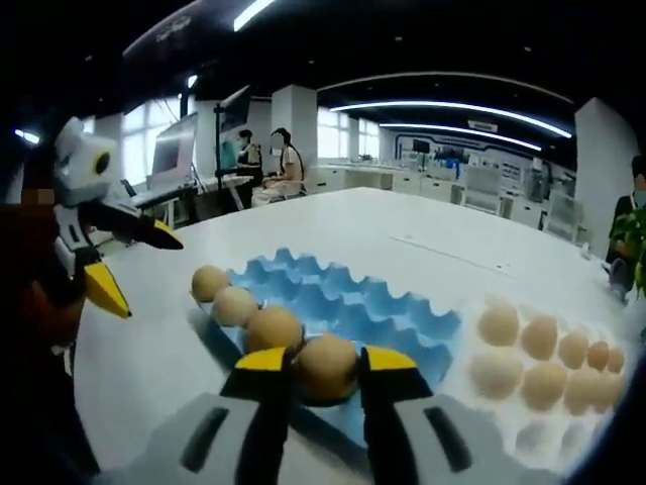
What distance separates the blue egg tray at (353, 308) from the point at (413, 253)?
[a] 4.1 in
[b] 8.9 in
b
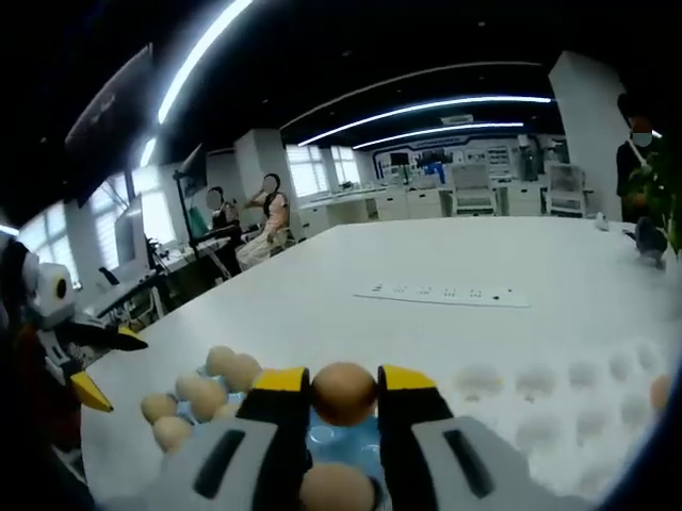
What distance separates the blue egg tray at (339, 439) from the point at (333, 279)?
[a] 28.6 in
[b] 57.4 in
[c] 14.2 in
c
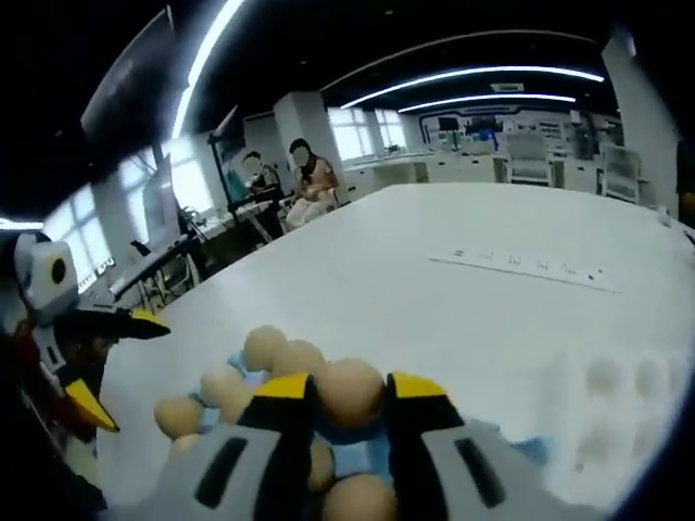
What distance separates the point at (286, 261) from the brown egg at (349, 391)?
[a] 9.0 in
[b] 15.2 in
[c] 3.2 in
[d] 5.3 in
b
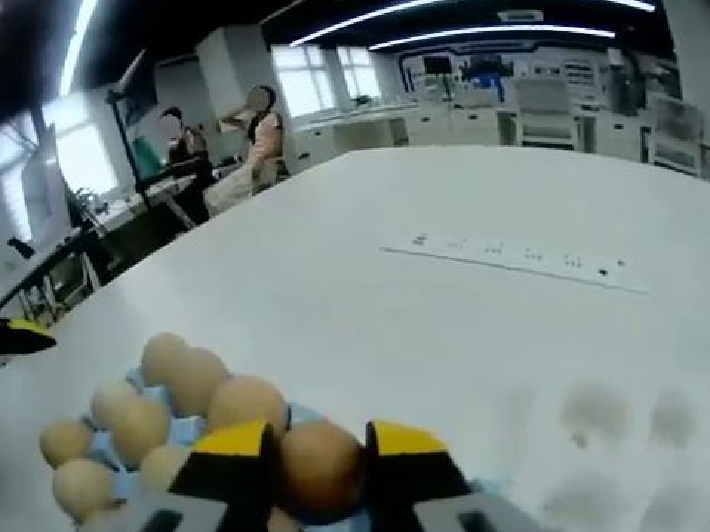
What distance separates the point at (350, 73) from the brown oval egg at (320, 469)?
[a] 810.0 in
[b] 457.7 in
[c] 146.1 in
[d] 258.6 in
d
